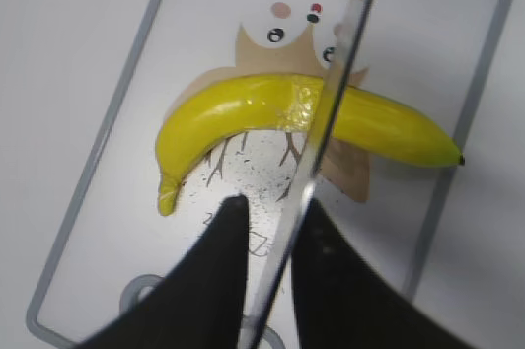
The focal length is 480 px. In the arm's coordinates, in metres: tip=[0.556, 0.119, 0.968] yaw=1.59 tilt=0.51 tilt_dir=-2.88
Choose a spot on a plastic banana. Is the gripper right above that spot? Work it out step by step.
Plastic banana: pixel (232, 106)
Going straight down, the gripper lands at: (305, 197)
Offset right in the picture: about -0.042 m
Offset up in the picture: about 0.054 m
Picture right, in the arm's axes = (cos(yaw), sin(yaw)) = (cos(1.59), sin(1.59)) = (-0.019, 1.000)
Picture up, in the arm's axes = (-sin(yaw), cos(yaw)) = (-1.000, -0.019)
Move = offset right * picture right + offset up * picture up = -0.042 * (-0.019, 1.000) + 0.054 * (-1.000, -0.019) = (-0.053, -0.043) m
New position = tip + move = (0.556, 0.119) + (-0.053, -0.043) = (0.503, 0.076) m
Distance to move = sqrt((-0.053)^2 + (-0.043)^2) = 0.068 m
Lined up (within 0.02 m)? 0.068 >= 0.02, so no
